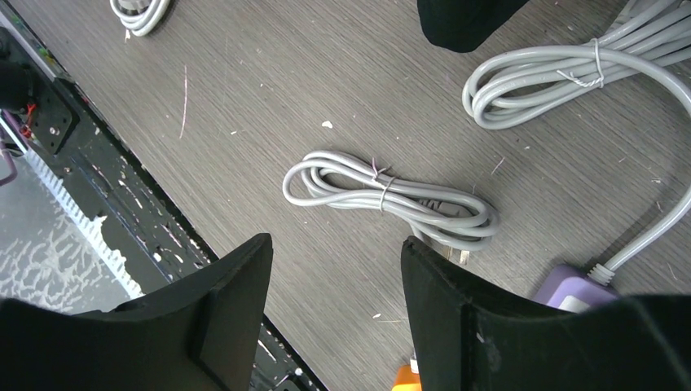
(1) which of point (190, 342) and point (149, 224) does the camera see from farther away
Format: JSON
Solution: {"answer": "point (149, 224)"}
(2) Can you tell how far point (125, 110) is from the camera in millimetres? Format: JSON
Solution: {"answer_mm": 421}
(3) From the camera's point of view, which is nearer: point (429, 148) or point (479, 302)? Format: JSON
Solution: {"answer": "point (479, 302)"}
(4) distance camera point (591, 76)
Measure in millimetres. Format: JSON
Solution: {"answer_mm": 231}
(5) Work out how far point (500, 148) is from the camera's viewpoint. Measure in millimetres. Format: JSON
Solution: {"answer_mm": 280}
